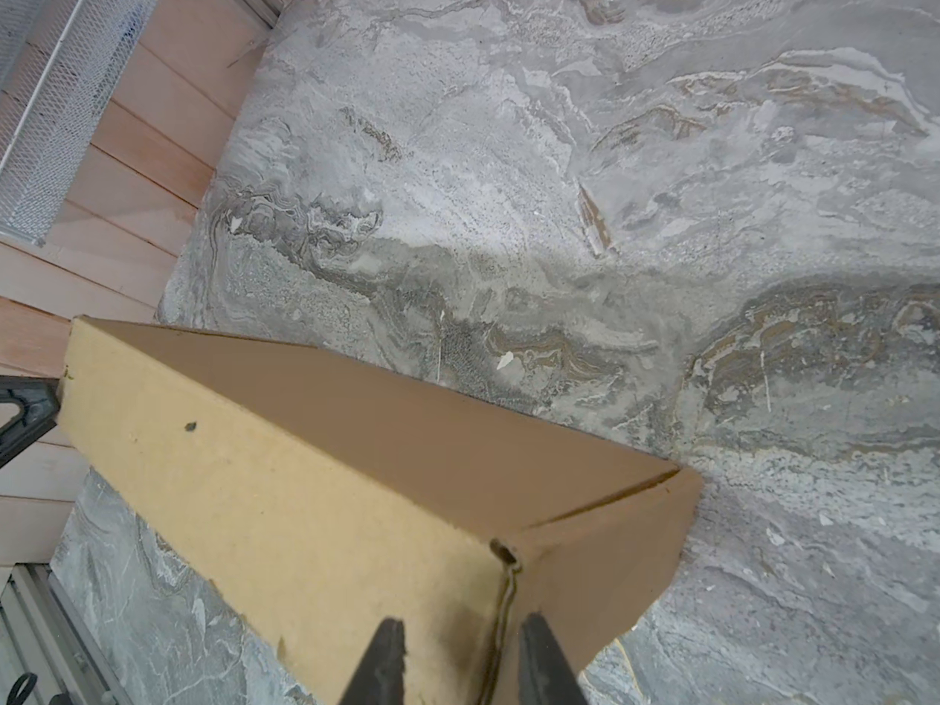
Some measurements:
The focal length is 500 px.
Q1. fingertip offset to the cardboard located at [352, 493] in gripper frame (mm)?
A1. 25 to the left, then 4 up, then 35 forward

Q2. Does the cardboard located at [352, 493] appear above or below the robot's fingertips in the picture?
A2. above

